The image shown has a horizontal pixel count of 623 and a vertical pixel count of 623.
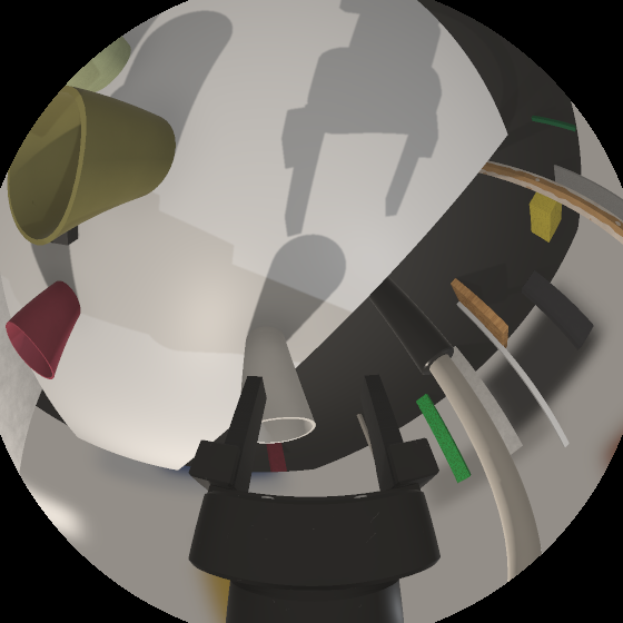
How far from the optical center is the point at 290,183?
0.480 ft

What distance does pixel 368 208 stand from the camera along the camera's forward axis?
0.174m

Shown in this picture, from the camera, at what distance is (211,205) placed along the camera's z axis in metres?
0.141

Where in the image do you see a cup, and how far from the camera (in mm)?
(278, 386), 166 mm

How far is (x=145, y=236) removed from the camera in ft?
0.446

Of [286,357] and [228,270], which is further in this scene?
[286,357]

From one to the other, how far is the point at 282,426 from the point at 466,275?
1613 millimetres

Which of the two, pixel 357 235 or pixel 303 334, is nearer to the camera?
pixel 357 235

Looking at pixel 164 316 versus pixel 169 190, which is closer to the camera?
pixel 169 190

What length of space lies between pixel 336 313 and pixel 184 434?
1.570 feet

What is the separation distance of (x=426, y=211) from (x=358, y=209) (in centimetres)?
8.5

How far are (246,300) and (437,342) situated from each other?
374 millimetres

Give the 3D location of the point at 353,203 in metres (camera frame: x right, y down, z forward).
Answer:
(0.038, -0.098, 0.168)

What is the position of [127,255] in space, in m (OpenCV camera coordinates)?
(-0.176, -0.054, 0.139)

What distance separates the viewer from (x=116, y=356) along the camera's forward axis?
0.202 meters

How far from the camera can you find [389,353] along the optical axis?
5.076ft

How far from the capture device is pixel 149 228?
13.4cm

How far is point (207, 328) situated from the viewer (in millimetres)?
215
